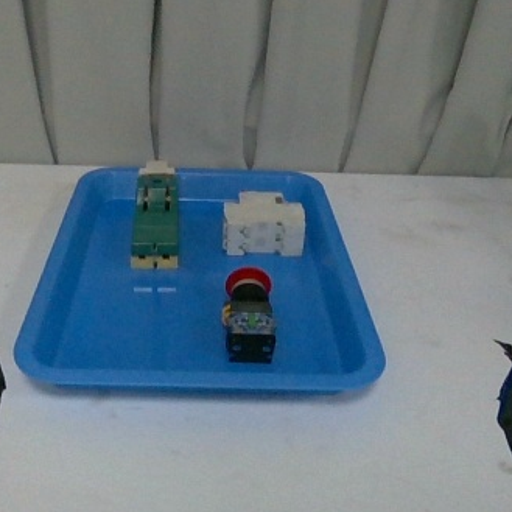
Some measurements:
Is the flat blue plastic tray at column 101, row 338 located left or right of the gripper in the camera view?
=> left
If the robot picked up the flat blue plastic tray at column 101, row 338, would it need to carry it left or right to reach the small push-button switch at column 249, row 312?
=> right
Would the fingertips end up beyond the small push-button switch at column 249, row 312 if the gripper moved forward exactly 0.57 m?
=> yes
